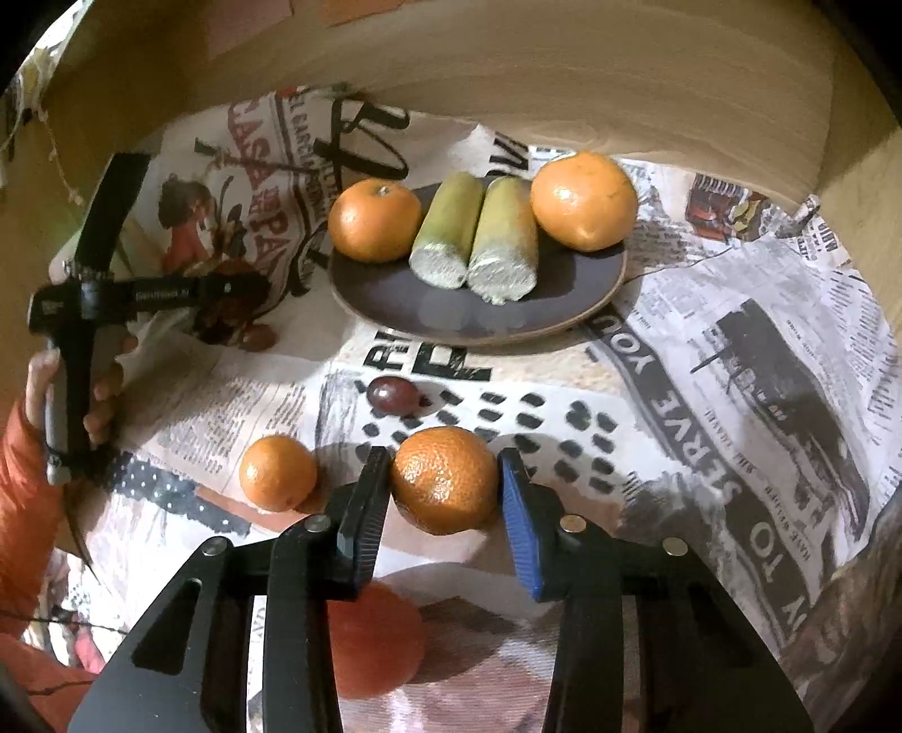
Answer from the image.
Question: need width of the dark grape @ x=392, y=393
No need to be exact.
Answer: 2cm.

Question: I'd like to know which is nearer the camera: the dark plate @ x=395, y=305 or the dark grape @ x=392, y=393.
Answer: The dark grape.

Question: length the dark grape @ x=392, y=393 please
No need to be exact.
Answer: 3cm.

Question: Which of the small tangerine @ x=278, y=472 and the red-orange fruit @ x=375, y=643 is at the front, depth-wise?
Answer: The red-orange fruit.

